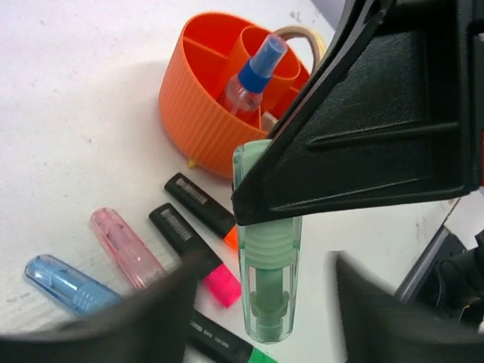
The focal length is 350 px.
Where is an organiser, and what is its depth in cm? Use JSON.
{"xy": [205, 97], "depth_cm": 28.6}
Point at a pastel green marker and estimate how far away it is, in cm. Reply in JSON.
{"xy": [270, 260], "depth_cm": 14.1}
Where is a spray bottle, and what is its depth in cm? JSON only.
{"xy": [256, 72], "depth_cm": 26.2}
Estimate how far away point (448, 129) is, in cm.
11.4
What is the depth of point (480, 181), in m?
0.117
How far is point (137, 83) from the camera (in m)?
0.369
